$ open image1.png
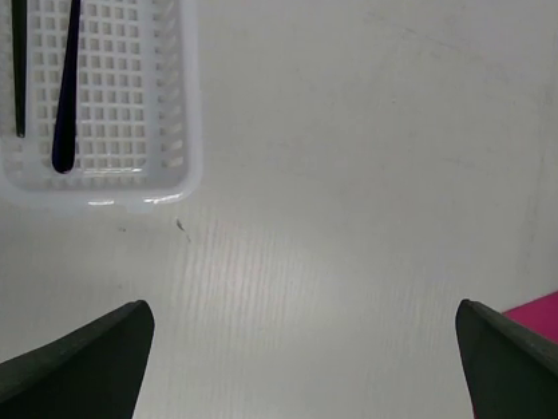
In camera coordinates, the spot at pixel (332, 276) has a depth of 36 centimetres.
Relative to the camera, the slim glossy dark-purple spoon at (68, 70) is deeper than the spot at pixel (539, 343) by 20 centimetres.
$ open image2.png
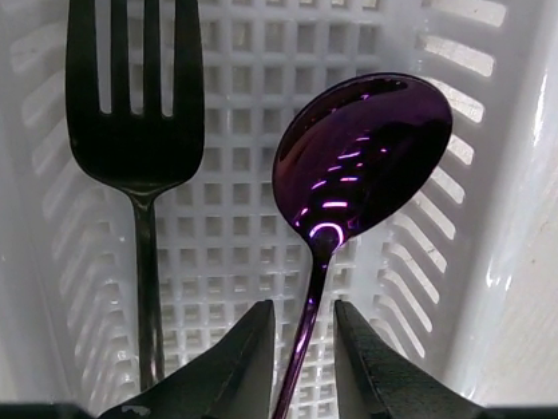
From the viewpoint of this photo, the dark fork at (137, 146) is 12 centimetres away.
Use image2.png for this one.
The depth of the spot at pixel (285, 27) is 13 centimetres.
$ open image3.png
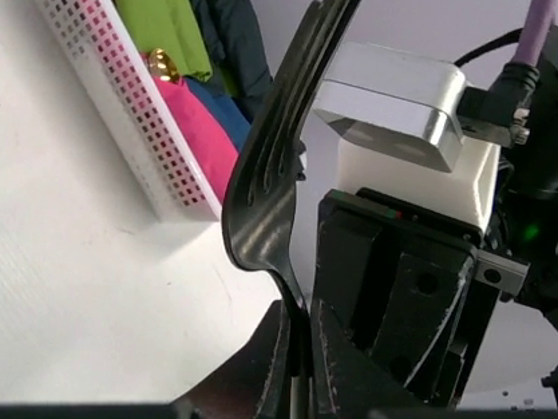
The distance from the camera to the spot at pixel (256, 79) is 65 centimetres.
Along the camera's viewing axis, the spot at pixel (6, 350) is 40 centimetres out.
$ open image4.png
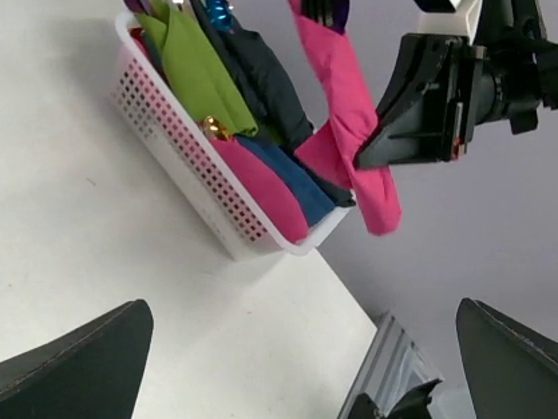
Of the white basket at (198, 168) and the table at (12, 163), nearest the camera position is the table.
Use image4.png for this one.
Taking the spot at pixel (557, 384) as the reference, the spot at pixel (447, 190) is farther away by 71 centimetres.
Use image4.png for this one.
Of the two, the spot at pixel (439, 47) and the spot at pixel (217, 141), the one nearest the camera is the spot at pixel (439, 47).
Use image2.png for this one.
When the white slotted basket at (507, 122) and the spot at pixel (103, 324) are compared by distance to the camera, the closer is the white slotted basket at (507, 122).
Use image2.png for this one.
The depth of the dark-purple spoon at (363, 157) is 12 centimetres.
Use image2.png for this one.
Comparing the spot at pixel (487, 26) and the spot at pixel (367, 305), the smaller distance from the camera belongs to the spot at pixel (487, 26).
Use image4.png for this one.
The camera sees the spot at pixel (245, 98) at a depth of 72 centimetres.
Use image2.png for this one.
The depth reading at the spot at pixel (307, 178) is 13 centimetres.
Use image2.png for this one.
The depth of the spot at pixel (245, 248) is 15 centimetres.
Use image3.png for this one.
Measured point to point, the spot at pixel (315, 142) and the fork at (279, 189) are 63 centimetres apart.
